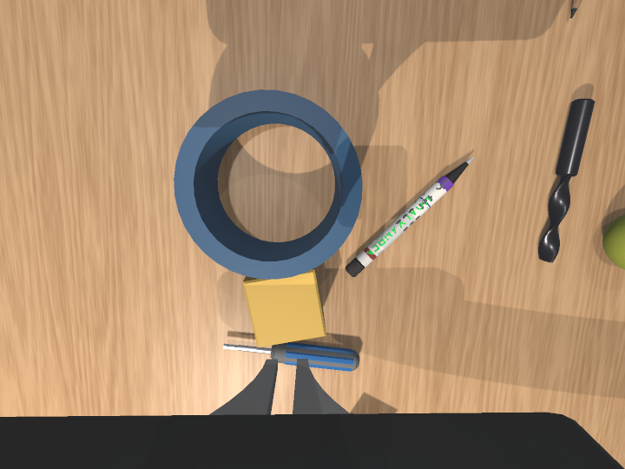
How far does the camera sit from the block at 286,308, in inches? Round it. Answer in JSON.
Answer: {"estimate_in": 8}
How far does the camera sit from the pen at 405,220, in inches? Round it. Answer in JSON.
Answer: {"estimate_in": 9}
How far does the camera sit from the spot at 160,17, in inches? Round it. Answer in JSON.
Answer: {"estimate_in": 8}
